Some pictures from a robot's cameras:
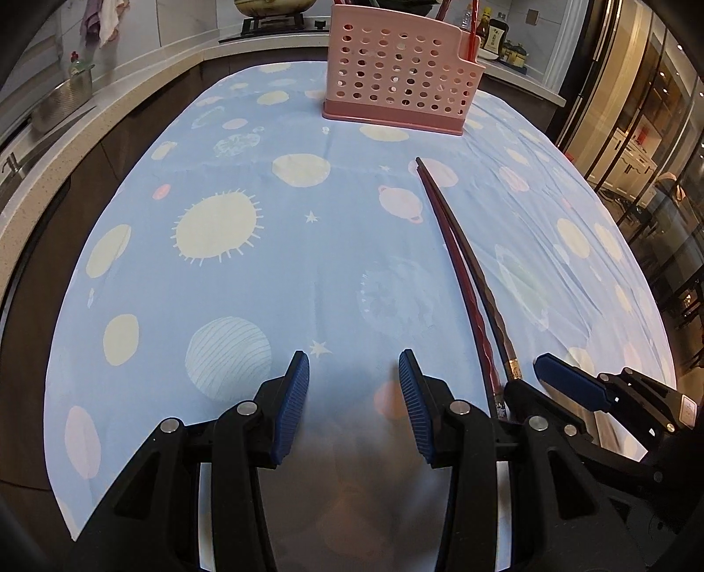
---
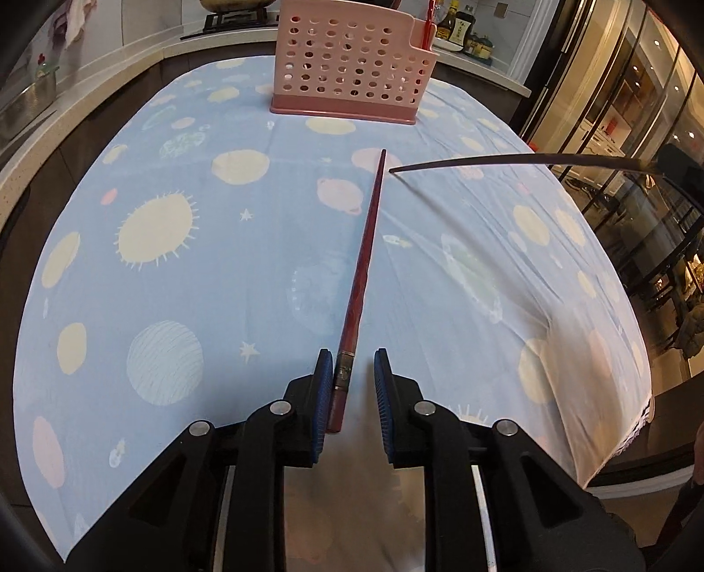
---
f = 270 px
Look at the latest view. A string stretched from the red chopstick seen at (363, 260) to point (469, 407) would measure 0.106 m.
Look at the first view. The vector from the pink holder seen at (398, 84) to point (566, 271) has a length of 0.257 m.
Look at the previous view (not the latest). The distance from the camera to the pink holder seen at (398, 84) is 0.236 m.
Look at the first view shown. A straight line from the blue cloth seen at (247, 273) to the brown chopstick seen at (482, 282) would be 0.151 m long.
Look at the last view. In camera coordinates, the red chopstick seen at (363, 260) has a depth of 0.163 m.
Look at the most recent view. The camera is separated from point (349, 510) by 0.092 m.
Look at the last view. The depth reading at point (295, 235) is 0.167 m.
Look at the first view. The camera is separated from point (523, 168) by 0.273 m.
